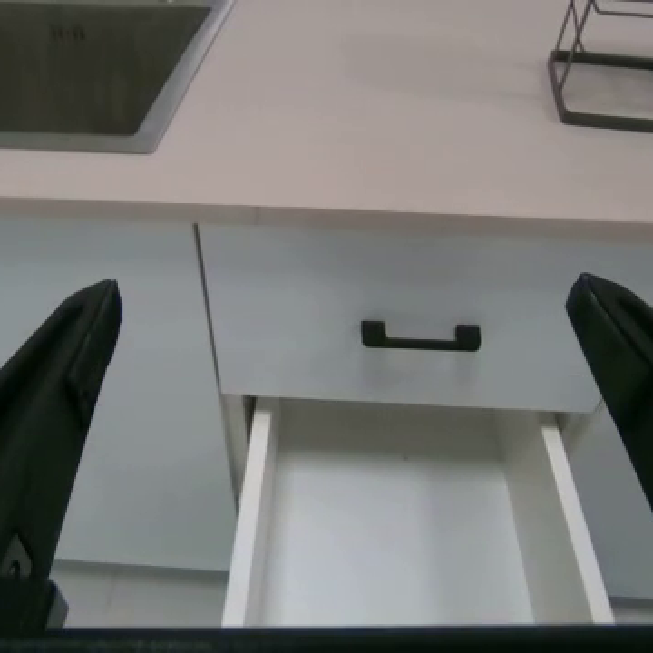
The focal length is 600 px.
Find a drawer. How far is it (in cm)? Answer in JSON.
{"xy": [410, 526], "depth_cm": 69.4}
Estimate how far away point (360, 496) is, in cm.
71.9
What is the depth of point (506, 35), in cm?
69.9
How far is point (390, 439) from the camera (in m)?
0.769
